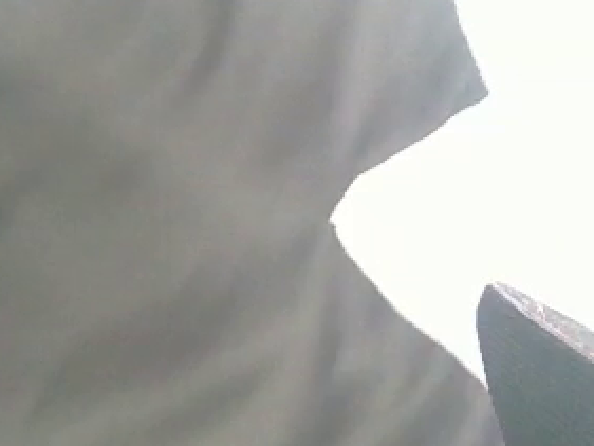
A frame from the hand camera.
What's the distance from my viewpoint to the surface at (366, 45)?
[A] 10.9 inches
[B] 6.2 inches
[A]
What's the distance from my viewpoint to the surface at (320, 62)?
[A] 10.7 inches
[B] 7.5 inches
[A]
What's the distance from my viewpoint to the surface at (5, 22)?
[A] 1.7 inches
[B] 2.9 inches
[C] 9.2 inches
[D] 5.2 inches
[C]
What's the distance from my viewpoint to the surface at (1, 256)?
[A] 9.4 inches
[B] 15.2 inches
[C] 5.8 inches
[A]
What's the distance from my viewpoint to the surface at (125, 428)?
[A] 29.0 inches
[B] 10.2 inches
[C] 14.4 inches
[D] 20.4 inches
[B]
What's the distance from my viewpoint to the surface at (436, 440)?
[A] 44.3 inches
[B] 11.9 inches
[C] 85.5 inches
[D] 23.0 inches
[B]
